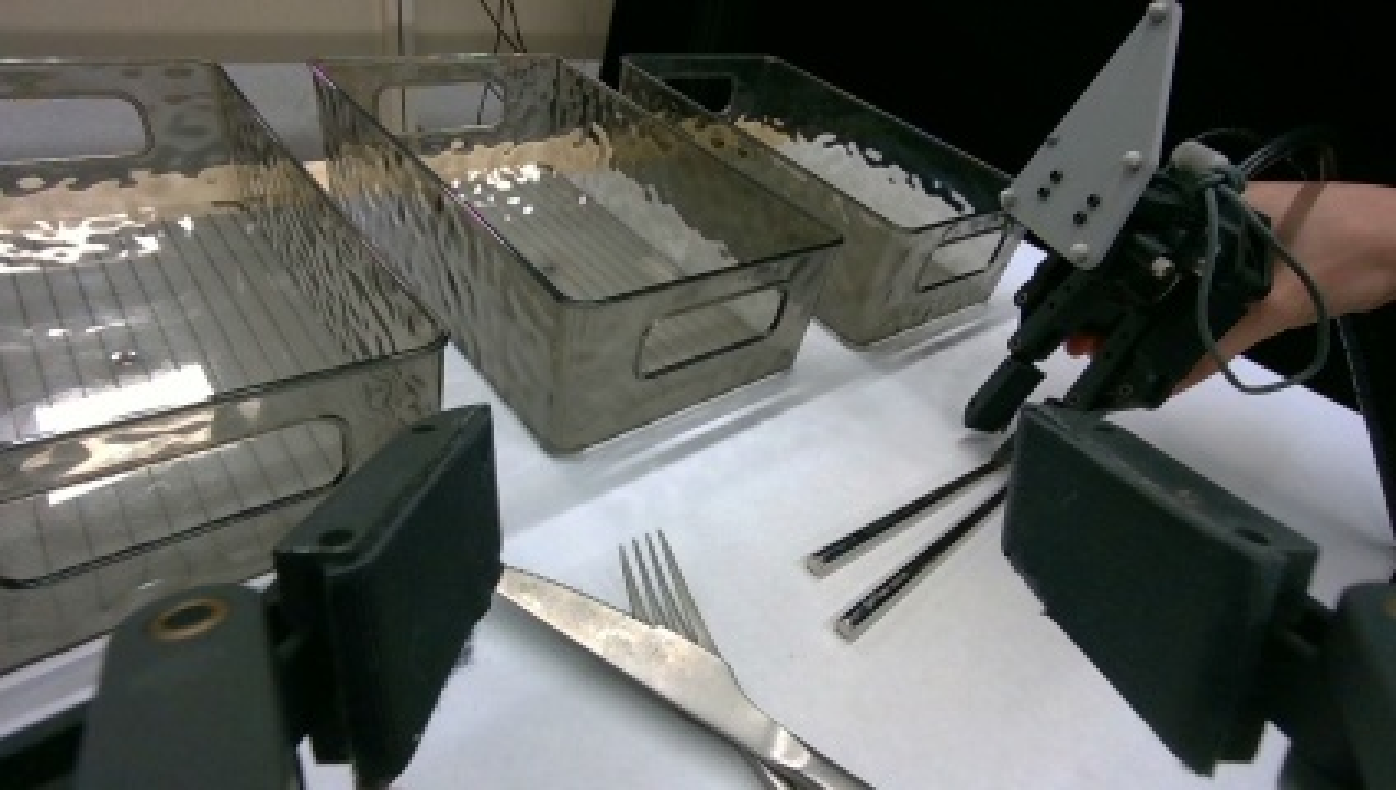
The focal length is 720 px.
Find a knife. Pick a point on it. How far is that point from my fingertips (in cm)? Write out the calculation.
Where the fingertips would meet: pixel (759, 443), depth ≈ 11.4 cm
Knife: pixel (646, 650), depth ≈ 22.5 cm
Forward = object depth - fingertip depth = 22.5 - 11.4 = 11.1 cm
Right of the fingertips ≈ -2.6 cm
Down from the fingertips ≈ 7.3 cm
Total distance = sqrt(forward^2 + right^2 + down^2) = sqrt(11.1^2 + (-2.6)^2 + 7.3^2) = 13.5 cm
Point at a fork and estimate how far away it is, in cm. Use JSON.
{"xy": [660, 600], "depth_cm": 25.3}
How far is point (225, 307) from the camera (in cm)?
32.0
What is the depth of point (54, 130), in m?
0.337
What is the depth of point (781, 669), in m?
0.241
